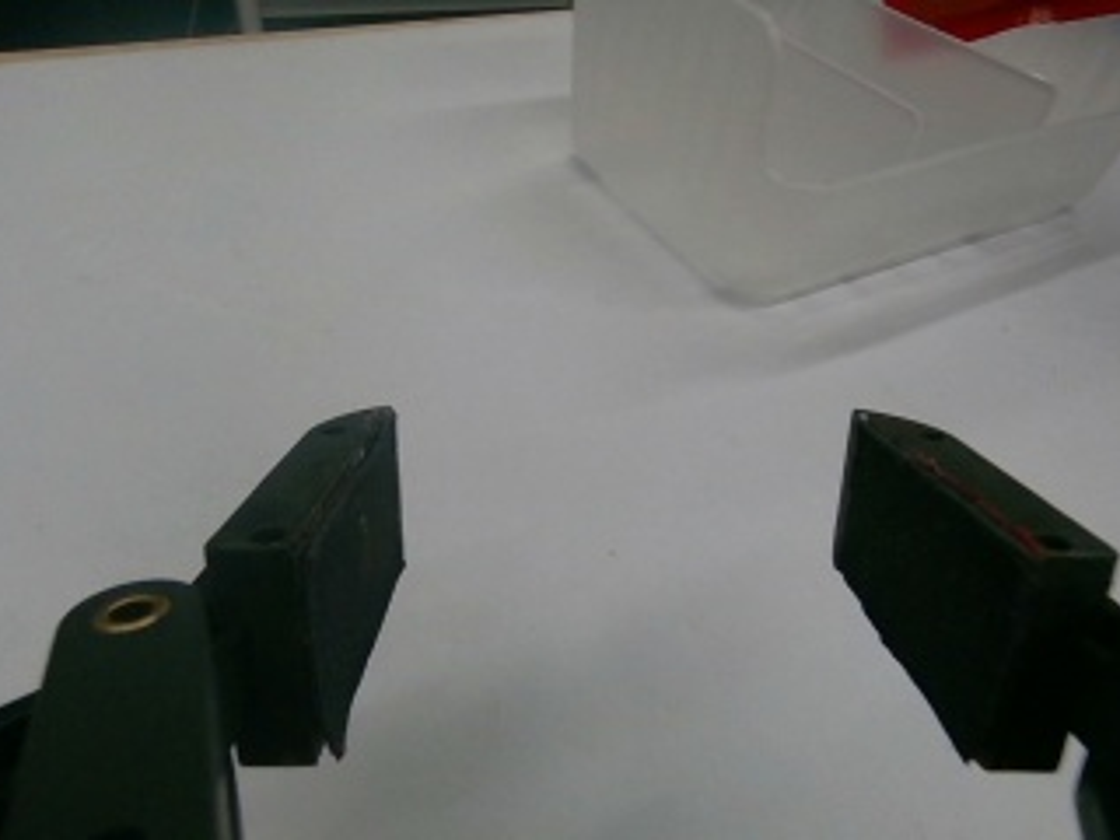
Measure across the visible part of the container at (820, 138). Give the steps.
Real span ~ 22.6 cm
Opposite edges: (579, 152), (1118, 152)
Span in the image = 1118 - 579 = 539 px
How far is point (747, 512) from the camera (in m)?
0.203
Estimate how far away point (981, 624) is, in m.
0.073
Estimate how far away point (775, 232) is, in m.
0.240
